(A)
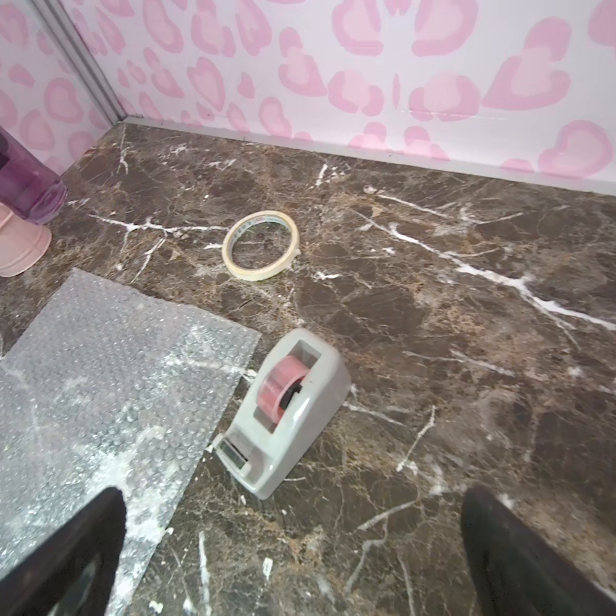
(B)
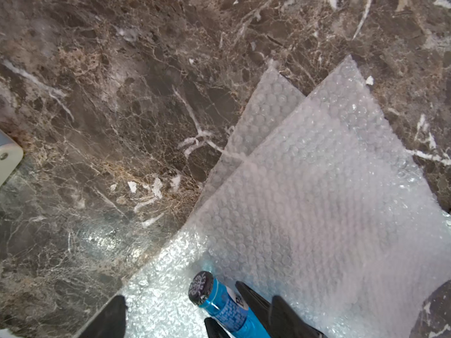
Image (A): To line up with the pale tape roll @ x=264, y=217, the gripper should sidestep left.
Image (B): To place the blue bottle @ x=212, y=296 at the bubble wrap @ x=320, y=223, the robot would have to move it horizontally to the right in the image.
